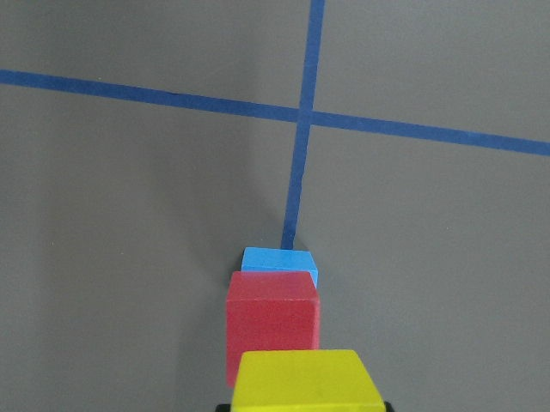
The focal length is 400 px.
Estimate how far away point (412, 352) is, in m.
0.322
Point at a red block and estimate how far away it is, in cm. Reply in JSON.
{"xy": [271, 306], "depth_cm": 21.5}
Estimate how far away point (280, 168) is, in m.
0.296
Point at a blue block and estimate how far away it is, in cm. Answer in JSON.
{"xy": [262, 259], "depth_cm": 28.0}
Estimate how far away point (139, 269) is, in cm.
30.5
